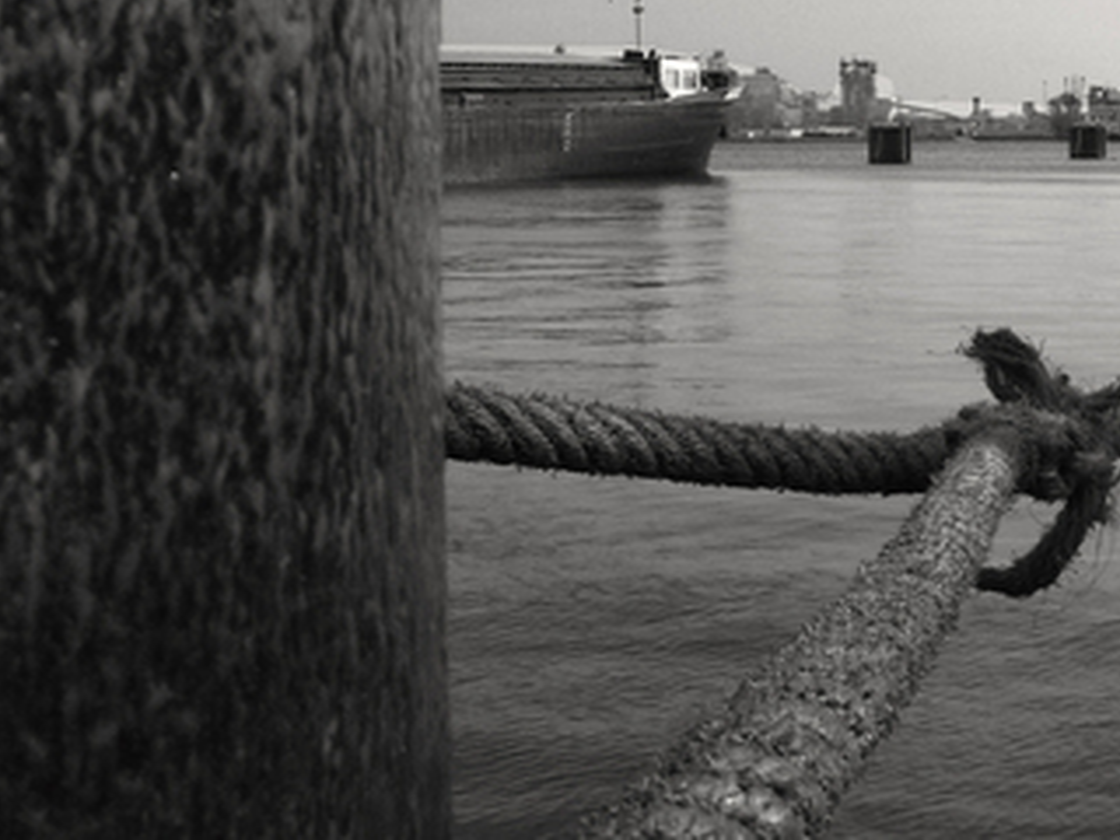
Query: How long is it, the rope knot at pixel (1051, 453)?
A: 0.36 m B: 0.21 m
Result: B
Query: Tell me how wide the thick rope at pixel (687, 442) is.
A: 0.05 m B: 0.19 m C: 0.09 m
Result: A
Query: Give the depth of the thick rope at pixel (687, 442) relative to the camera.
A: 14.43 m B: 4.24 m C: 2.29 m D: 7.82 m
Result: C
